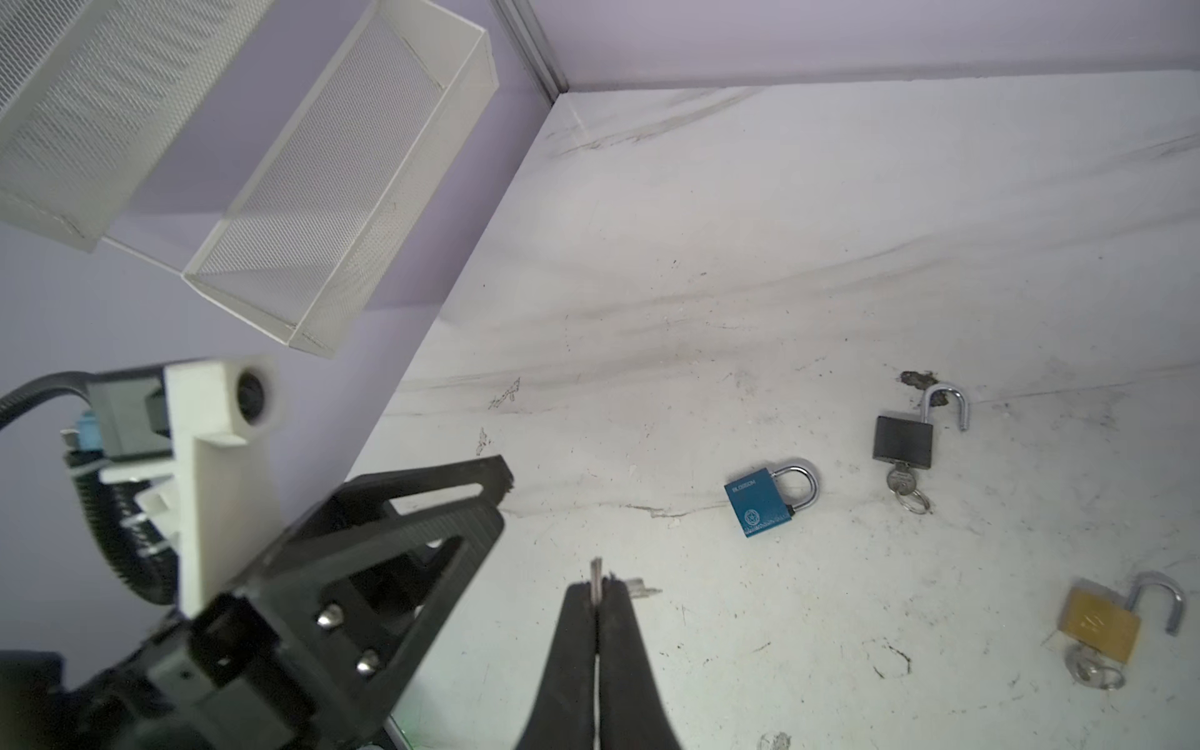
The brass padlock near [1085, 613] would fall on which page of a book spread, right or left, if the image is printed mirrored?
Left

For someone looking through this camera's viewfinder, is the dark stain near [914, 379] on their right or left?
Right

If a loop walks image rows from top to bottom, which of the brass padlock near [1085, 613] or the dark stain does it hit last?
The brass padlock

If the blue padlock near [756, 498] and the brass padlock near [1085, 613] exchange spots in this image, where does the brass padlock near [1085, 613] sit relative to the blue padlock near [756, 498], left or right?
Left

